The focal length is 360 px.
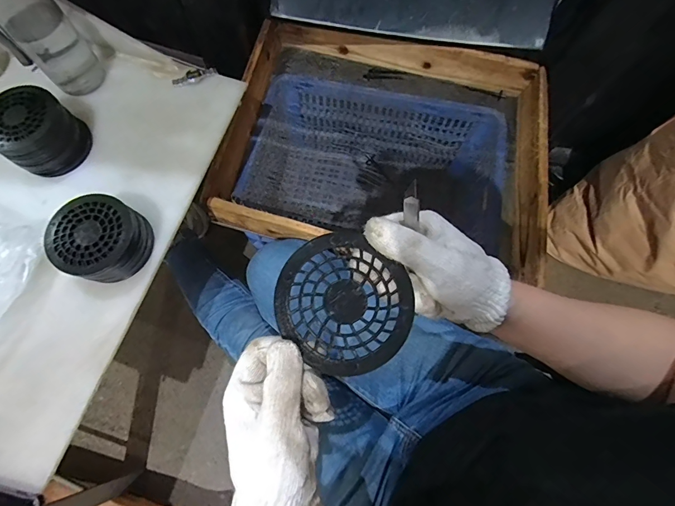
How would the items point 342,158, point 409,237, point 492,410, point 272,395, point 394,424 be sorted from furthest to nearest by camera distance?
point 342,158, point 394,424, point 492,410, point 409,237, point 272,395

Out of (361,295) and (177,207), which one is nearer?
(361,295)

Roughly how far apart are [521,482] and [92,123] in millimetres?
660

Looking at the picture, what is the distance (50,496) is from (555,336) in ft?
2.624

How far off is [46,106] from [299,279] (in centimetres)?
44.7

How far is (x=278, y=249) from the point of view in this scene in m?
0.533

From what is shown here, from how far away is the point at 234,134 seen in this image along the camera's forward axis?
24.25 inches

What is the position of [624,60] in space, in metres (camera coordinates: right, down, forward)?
(0.493, -0.332, 0.633)

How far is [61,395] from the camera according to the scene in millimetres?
409

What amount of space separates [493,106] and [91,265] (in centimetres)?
73.3

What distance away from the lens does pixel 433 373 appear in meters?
0.442

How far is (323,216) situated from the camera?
88.8cm

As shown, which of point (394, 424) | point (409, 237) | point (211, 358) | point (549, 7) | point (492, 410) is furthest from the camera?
point (211, 358)

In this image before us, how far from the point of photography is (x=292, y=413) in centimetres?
23.7

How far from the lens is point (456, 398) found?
42.7 centimetres

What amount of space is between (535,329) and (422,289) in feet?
0.332

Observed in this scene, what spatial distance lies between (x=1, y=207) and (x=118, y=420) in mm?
491

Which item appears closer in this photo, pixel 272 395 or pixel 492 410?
pixel 272 395

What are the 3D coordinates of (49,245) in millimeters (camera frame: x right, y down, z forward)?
(-326, -9, 400)

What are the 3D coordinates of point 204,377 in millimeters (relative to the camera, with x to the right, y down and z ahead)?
(-287, 267, 779)

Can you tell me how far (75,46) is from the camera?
1.595 ft

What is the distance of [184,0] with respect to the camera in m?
0.607

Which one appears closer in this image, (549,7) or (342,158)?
(549,7)
